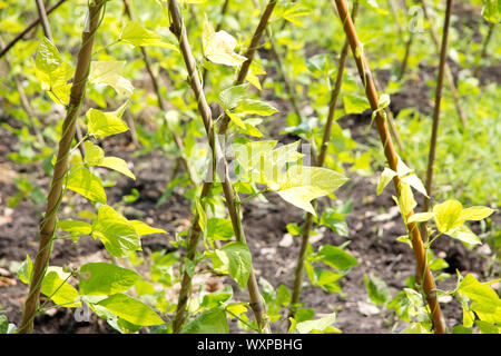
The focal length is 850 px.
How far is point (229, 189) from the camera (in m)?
1.068
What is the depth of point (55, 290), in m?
1.071
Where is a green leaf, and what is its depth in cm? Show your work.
Position in the image: (308, 185)
Opposite edges: (272, 189), (345, 177)
Apparent size = √((345 − 272)² + (189 − 177)²) = 74 px
Real size ≈ 9.0 cm
Depth = focal length × real size ÷ apparent size = 850 × 9.0 ÷ 74 = 103.4 cm
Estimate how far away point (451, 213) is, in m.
1.104
